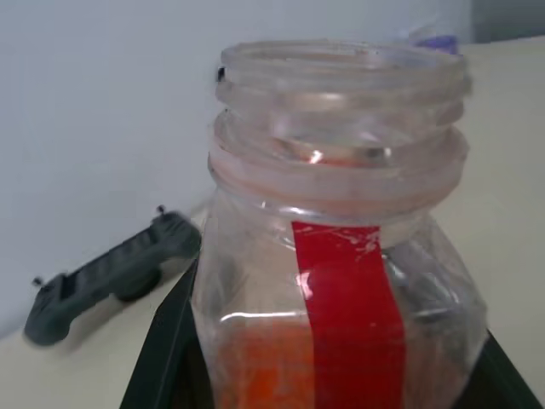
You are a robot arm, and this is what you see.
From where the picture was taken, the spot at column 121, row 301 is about 0.431 m away.
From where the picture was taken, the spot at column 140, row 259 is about 0.395 m away.
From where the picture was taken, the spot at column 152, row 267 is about 0.399 m away.
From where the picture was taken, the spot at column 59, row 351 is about 0.395 m away.
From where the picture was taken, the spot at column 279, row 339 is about 0.069 m away.
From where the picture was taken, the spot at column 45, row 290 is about 0.404 m away.
